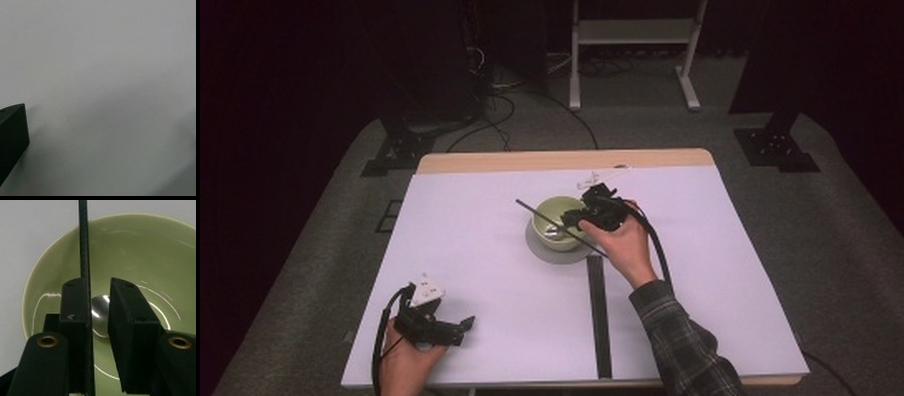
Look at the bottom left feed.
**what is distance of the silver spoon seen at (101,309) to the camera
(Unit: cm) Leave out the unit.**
19.8

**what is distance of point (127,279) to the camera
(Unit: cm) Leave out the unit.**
20.5

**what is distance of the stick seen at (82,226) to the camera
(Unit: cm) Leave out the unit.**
16.3

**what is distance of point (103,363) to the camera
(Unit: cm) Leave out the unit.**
19.0

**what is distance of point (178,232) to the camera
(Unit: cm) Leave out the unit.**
17.1

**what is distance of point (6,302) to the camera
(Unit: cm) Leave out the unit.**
22.6

